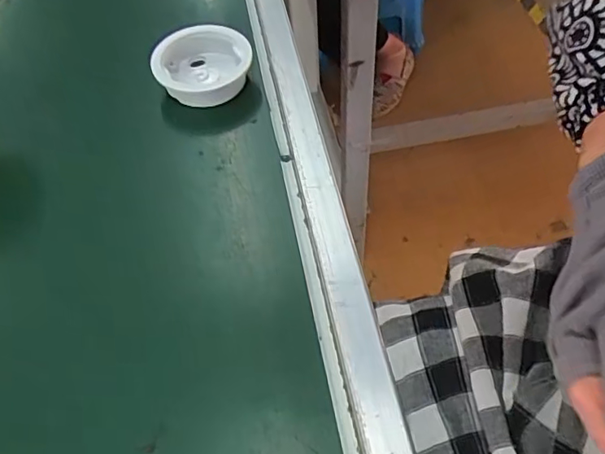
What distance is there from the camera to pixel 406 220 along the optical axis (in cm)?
126.4

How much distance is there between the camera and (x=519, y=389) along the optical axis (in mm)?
385

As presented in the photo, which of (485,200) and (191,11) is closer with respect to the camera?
(191,11)

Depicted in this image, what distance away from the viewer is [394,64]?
1.594 meters

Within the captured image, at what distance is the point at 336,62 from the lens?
1.348 meters

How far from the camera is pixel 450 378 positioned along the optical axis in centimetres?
43.5

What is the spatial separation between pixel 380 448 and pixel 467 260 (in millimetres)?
252

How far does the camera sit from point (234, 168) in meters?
0.373

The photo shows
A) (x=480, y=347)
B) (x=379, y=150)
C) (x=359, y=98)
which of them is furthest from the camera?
(x=379, y=150)

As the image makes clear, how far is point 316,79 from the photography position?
50.32 inches

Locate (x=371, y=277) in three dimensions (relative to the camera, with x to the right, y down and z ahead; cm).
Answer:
(15.0, 10.9, 121.9)

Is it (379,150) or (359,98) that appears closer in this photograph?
(359,98)

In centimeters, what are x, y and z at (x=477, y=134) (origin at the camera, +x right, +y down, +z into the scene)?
(41.0, -21.6, 131.0)

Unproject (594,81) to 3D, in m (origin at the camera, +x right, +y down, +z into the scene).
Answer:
(0.142, -0.071, 0.273)

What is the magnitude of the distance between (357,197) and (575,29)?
729mm

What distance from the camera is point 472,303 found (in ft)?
1.447

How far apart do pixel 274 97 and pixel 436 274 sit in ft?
2.994

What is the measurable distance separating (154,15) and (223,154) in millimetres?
328

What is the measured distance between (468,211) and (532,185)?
0.171m

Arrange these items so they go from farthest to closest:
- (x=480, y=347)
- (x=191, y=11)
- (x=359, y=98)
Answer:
(x=359, y=98) → (x=191, y=11) → (x=480, y=347)

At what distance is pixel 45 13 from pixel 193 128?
1.229ft

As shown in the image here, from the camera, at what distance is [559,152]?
133.8 cm

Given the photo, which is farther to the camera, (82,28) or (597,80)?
(82,28)
